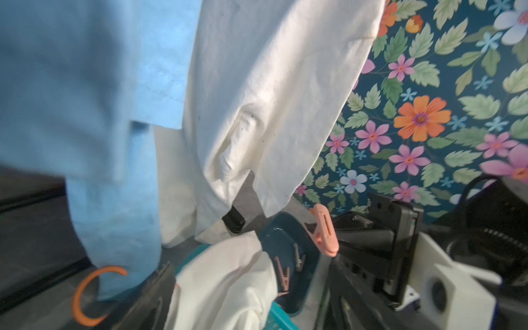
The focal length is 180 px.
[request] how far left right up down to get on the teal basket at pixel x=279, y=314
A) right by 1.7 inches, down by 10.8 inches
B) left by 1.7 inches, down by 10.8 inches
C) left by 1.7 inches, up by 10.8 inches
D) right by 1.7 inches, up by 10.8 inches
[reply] A) right by 1.7 inches, down by 10.8 inches
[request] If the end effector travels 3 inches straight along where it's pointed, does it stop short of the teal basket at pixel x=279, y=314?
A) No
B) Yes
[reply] B) Yes
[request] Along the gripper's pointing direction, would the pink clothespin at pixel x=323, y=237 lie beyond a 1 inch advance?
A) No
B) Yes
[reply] B) Yes
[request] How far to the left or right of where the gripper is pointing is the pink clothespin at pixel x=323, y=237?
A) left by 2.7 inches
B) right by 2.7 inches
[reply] B) right by 2.7 inches
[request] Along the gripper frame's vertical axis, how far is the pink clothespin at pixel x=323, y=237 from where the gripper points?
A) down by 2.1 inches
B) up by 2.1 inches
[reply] A) down by 2.1 inches
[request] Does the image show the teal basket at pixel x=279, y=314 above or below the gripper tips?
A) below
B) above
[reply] A) below
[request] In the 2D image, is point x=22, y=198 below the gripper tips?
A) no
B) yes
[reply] A) no
